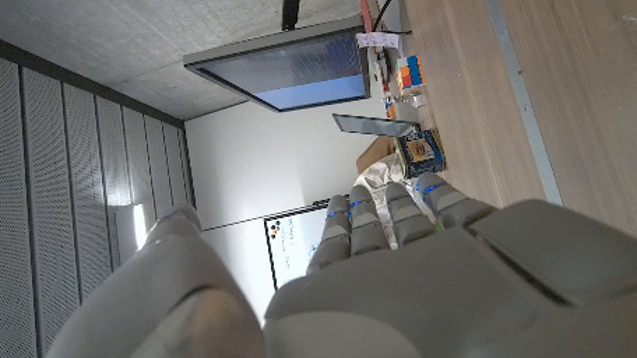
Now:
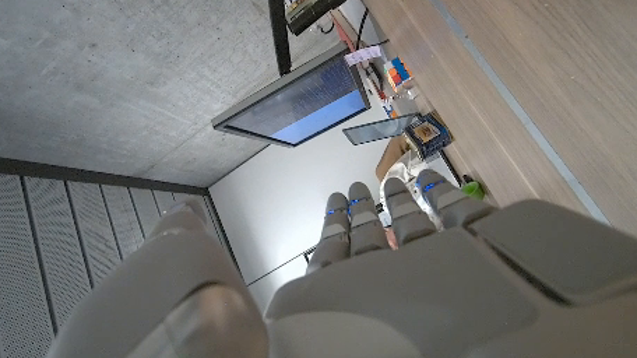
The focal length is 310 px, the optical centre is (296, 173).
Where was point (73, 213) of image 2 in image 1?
[22, 104]
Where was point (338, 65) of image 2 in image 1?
[348, 40]
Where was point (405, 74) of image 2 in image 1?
[418, 79]
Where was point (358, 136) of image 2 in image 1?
[348, 124]
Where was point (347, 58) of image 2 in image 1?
[359, 37]
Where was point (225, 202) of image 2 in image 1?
[199, 142]
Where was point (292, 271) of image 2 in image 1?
[249, 232]
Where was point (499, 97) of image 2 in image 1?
[532, 165]
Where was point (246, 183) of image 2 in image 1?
[224, 130]
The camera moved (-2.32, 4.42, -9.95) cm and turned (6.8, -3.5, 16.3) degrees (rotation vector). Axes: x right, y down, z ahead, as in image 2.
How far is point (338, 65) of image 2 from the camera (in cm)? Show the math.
In image 1: (348, 40)
Lens distortion: small, but non-square pixels can throw off triangulation
Estimated depth ≈ 73.5 cm
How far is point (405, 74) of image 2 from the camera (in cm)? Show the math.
In image 1: (418, 79)
Lens distortion: small, but non-square pixels can throw off triangulation
Estimated depth ≈ 72.3 cm
